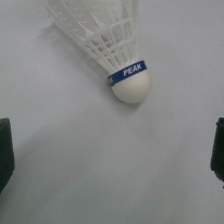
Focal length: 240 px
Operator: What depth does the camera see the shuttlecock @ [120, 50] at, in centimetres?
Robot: 14.5 cm.
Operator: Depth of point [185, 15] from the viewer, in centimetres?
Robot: 24.3 cm.
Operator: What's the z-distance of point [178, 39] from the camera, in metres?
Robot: 0.221 m.
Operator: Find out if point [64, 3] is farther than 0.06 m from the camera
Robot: Yes.
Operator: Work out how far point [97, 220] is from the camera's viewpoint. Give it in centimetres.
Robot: 12.3 cm.
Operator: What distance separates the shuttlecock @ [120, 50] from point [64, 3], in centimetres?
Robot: 4.1 cm.
